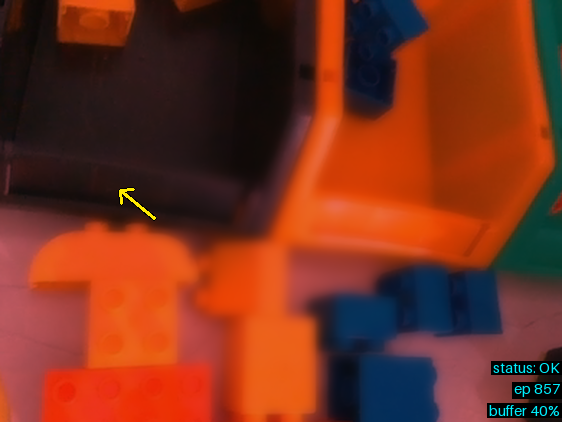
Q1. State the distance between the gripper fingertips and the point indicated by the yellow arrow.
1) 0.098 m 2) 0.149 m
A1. 2) 0.149 m

